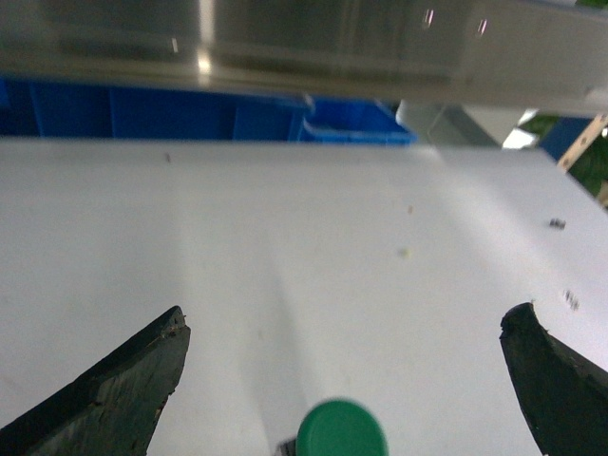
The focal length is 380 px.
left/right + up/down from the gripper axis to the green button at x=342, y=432 0.5cm right and 8.7cm down
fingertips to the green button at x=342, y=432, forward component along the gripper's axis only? Roughly 2.2cm
